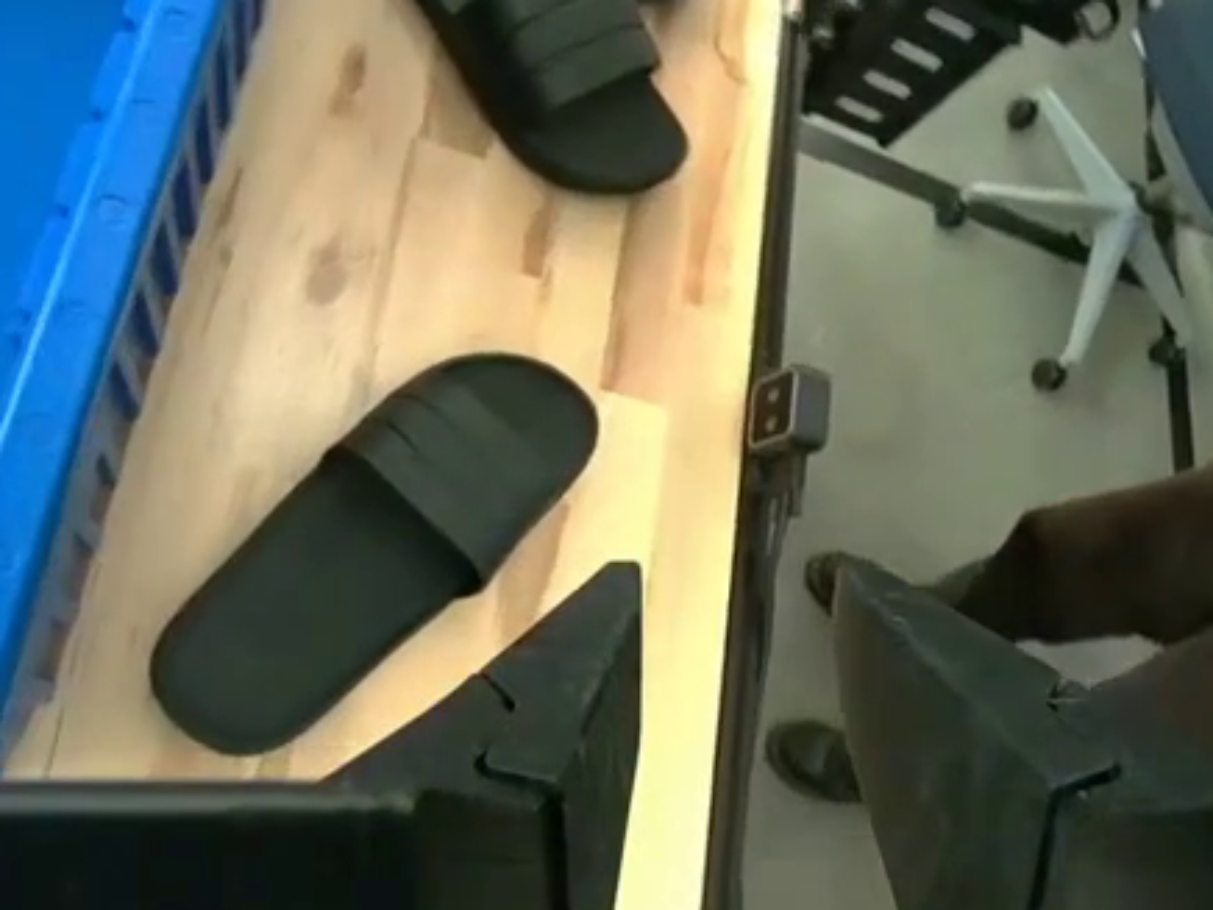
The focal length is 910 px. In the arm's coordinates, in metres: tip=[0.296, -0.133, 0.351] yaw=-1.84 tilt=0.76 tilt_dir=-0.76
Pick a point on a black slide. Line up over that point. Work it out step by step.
Black slide: pixel (385, 541)
Where the gripper would land: (384, 705)
Gap right in the picture ≈ -0.010 m
Gap up in the picture ≈ 0.072 m
Picture right, in the arm's axes = (cos(yaw), sin(yaw)) = (cos(-1.84), sin(-1.84)) = (-0.266, -0.964)
Picture up, in the arm's axes = (-sin(yaw), cos(yaw)) = (0.964, -0.266)
Move = gap right · picture right + gap up · picture up = -0.010 · (-0.266, -0.964) + 0.072 · (0.964, -0.266) = (0.072, -0.010) m
Target = tip + move = (0.296, -0.133) + (0.072, -0.010) = (0.368, -0.143) m
Length of the move = √(0.072² + (-0.010)²) = 0.073 m
Lined up already (within 0.02 m)? 0.073 ≥ 0.02, so no
